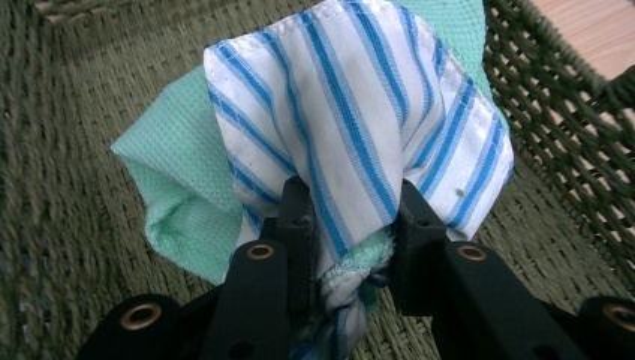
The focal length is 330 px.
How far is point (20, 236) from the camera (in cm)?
13.1
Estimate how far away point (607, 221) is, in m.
0.178
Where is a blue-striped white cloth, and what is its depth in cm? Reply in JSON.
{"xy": [351, 107], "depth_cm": 8.2}
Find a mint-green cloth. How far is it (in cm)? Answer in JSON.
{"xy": [168, 149], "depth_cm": 11.4}
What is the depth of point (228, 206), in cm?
11.7
